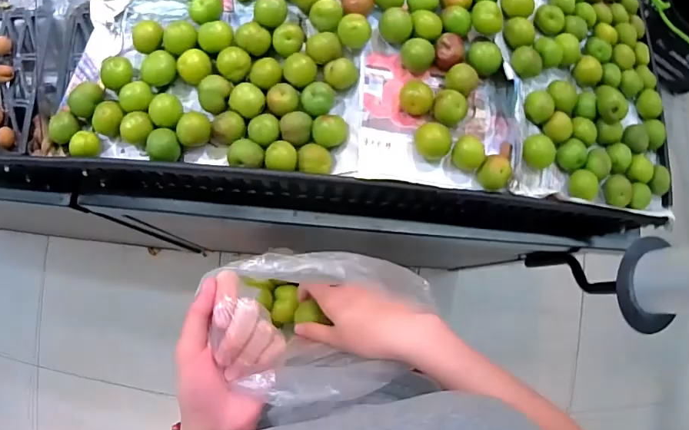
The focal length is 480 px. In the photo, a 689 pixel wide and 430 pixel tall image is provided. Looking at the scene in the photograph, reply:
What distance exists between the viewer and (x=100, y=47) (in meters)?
0.477

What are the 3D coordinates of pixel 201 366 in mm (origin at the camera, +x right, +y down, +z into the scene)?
(-92, 100, 290)

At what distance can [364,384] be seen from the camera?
14.14 inches

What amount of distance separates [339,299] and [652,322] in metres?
0.390

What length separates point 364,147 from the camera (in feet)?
1.567

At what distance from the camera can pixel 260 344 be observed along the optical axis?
297mm

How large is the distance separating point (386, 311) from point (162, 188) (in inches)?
13.19

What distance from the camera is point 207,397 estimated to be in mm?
289

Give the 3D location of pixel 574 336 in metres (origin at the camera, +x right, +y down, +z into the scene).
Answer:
(0.773, 0.402, 1.417)

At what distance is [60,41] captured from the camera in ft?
1.609

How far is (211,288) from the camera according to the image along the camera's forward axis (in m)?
0.299

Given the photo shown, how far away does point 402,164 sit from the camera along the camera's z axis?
478mm

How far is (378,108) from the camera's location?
1.606 ft

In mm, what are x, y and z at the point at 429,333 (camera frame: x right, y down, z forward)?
(72, 98, 383)
